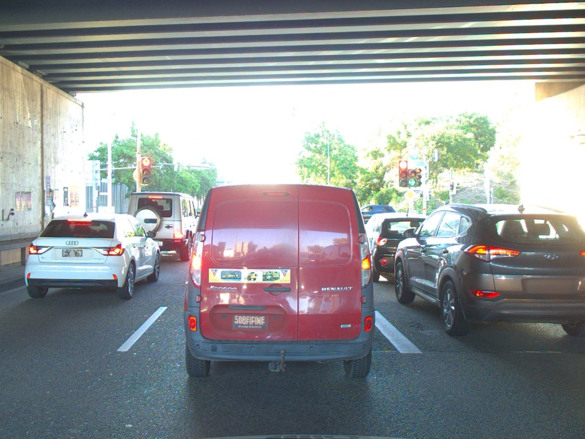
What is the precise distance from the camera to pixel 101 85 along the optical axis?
1841cm

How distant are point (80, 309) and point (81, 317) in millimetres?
715

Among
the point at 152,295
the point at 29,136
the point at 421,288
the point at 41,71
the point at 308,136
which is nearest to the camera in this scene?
the point at 421,288

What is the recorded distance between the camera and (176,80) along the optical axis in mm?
18247

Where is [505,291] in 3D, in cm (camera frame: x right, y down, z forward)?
(244, 78, 682)

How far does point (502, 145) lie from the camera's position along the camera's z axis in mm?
54363

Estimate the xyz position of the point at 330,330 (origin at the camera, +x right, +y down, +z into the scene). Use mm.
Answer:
(330, 911, 5099)

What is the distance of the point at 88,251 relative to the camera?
31.5 ft

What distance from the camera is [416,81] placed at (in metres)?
18.4

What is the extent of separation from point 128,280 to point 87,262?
0.71 meters

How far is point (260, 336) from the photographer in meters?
5.05

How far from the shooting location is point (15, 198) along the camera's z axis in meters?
14.4

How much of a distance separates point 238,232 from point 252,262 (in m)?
0.27

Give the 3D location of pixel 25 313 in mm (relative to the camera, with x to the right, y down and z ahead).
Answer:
(-3954, 1330, 8679)

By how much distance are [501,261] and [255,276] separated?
327cm

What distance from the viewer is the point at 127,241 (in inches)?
398

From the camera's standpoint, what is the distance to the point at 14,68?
47.2 feet

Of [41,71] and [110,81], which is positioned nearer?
[41,71]

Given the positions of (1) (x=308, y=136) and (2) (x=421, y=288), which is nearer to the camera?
(2) (x=421, y=288)

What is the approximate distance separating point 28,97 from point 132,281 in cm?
767

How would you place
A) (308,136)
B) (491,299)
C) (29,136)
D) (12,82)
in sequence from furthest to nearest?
(308,136) > (29,136) > (12,82) > (491,299)

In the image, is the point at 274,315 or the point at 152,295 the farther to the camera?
the point at 152,295

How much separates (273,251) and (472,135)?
73.4 meters
